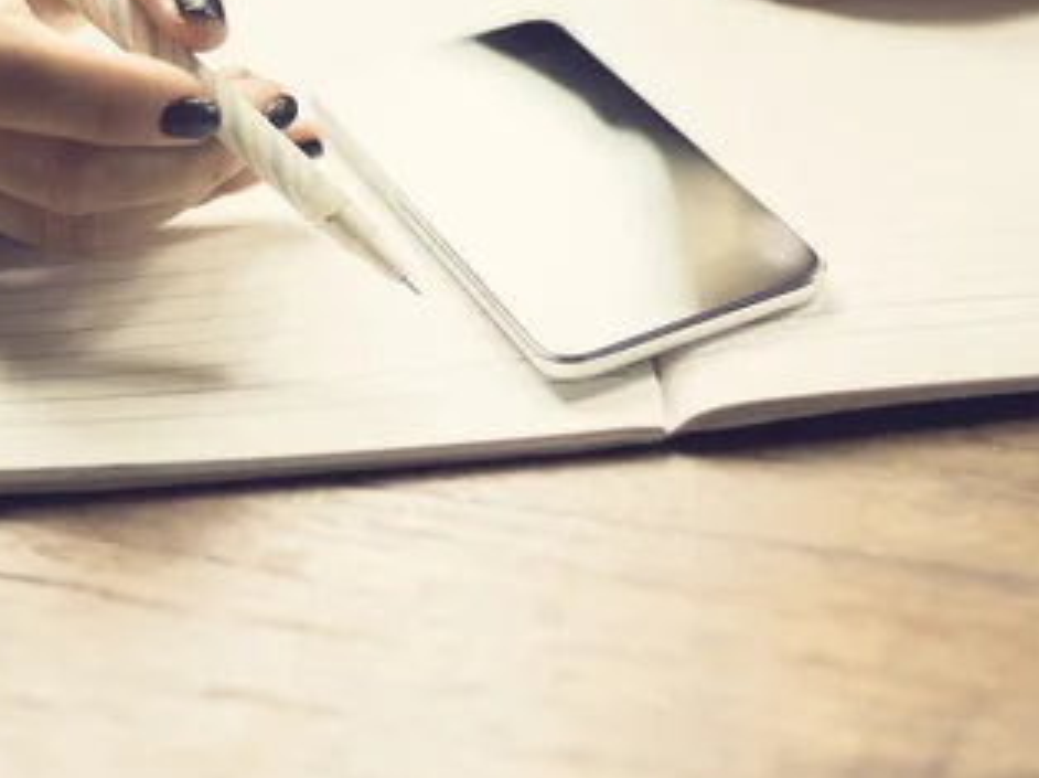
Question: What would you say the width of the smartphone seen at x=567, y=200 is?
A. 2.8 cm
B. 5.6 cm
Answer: B.

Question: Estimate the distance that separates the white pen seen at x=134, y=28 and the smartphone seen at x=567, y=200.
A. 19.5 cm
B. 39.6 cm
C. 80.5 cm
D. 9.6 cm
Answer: D.

